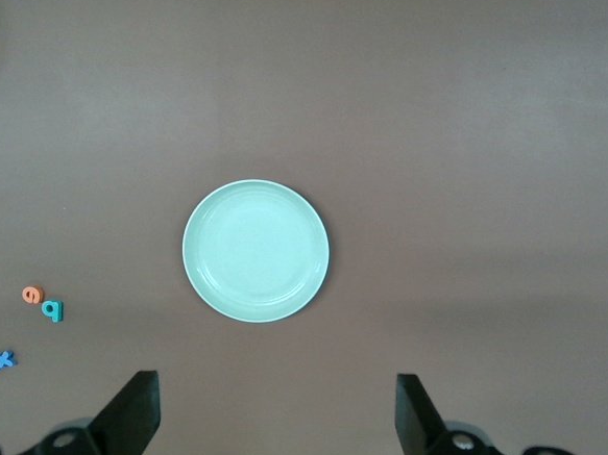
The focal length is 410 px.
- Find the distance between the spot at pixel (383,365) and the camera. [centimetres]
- About 58.5 cm from the camera.
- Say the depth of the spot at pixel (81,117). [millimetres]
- I'd say 553 mm.
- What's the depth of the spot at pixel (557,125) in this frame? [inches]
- Close to 20.7 in.
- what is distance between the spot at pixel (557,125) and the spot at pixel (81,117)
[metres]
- About 0.638 m, straight-line.
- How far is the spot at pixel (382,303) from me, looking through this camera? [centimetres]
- It's about 57.2 cm away.
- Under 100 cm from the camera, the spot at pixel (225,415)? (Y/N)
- Y
